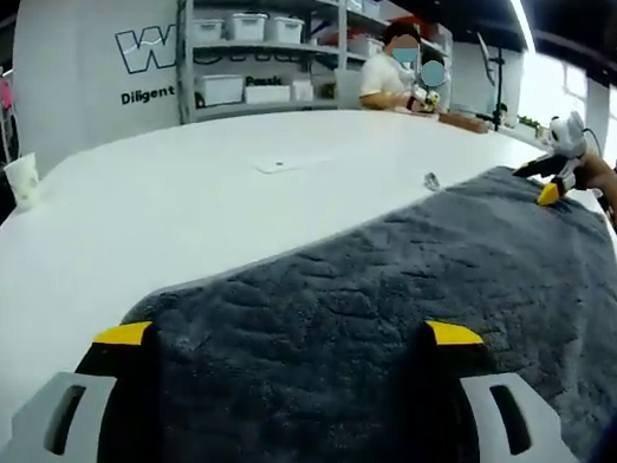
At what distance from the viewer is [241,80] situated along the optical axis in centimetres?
188.9

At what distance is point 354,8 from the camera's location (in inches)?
74.88

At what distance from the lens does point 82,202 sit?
0.776ft

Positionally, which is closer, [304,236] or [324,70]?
[304,236]

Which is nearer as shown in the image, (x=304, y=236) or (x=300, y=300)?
(x=300, y=300)

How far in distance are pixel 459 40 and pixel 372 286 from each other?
6454 mm

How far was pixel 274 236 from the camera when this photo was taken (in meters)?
0.198

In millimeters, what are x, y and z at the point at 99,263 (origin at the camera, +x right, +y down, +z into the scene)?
(-167, 30, 149)

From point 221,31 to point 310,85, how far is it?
1093 millimetres

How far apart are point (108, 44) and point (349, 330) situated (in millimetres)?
2658

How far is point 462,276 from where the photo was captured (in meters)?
0.151

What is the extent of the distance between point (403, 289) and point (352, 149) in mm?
347

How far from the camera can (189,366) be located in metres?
0.094

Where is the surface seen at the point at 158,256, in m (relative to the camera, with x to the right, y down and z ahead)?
(-0.113, 0.021, 0.166)

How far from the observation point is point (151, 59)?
1.553m

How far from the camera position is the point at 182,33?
1509mm
